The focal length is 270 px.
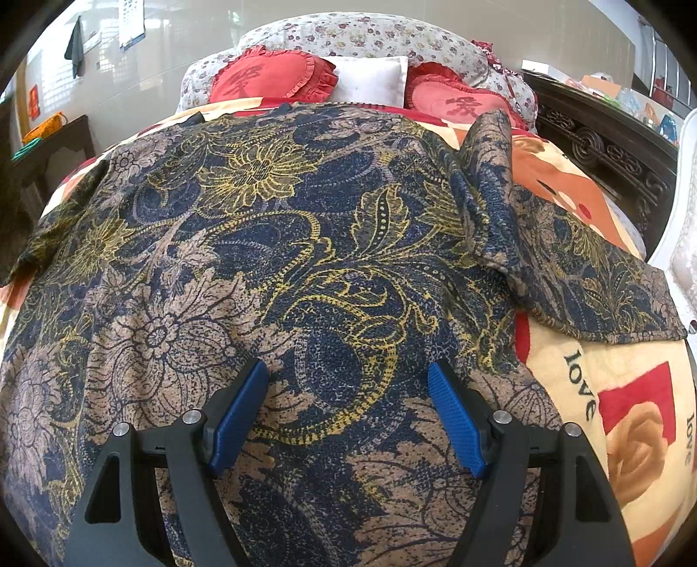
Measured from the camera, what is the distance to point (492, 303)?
0.129 m

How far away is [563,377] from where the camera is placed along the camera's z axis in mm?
124

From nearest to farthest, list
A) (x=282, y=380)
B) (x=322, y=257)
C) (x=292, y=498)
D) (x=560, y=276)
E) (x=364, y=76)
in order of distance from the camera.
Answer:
(x=292, y=498) → (x=282, y=380) → (x=322, y=257) → (x=560, y=276) → (x=364, y=76)

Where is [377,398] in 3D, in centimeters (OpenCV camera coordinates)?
(1.1, 4.2, 10.2)

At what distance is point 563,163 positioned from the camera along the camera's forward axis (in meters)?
0.311

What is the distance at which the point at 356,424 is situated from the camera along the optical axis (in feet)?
0.313

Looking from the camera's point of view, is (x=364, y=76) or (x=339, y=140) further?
(x=364, y=76)

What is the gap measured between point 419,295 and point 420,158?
0.384ft

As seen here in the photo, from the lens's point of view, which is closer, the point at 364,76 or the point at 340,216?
the point at 340,216

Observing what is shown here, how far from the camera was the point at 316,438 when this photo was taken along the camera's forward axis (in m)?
0.092

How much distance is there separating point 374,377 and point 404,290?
0.048 meters

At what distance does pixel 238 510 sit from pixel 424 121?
38.7 centimetres

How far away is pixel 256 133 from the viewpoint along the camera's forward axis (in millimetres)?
210

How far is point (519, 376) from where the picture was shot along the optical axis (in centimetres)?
10.2

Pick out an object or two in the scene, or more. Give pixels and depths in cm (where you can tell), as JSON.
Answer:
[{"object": "floral garment", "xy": [270, 244], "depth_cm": 15.5}, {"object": "bed", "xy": [618, 392]}]

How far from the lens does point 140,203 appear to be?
0.183 metres

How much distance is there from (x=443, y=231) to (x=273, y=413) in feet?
0.453

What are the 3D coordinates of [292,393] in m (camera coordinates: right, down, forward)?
(-0.024, 0.041, 0.102)
